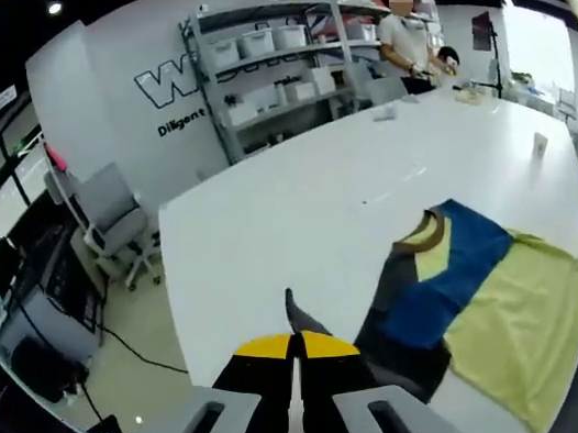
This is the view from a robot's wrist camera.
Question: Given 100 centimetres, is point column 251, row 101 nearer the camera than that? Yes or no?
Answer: No

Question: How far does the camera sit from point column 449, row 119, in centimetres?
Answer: 85.0 centimetres

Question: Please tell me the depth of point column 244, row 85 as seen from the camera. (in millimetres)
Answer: 2293 millimetres

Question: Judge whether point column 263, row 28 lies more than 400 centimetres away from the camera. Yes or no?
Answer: No

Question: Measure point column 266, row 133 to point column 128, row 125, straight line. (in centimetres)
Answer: 155.6 centimetres

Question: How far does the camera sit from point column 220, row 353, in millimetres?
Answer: 313 millimetres

